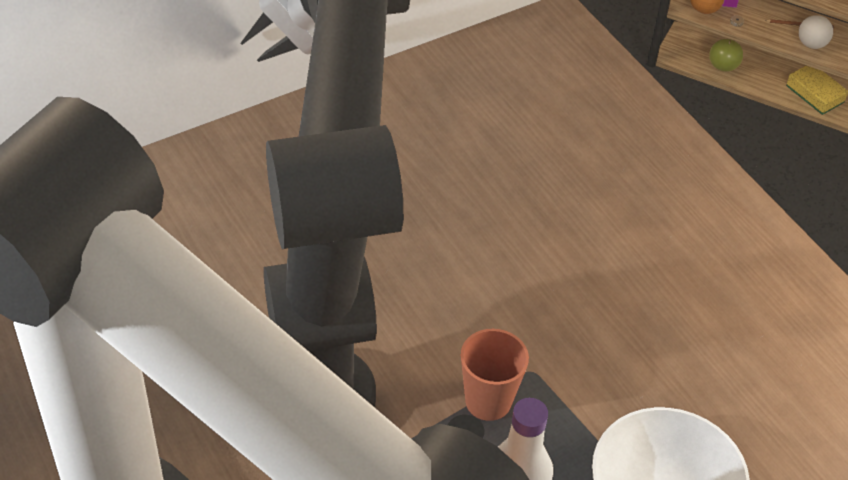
Question: Find the depth of the cup at (493, 365).
Answer: around 1.51m

Question: Tell me if the spot at (394, 30) is farther away than the spot at (395, 155). Reply YES or NO.
Answer: YES

Question: What distance is the spot at (297, 190) from the camera at?
Answer: around 1.08m

Question: What's the length of the vector from the spot at (297, 190) to the cup at (493, 365)?
Answer: around 0.49m

Question: Give me the depth of the spot at (2, 238).
Answer: around 0.85m

Question: How far does the camera sit from the spot at (671, 463)?
Answer: around 1.47m

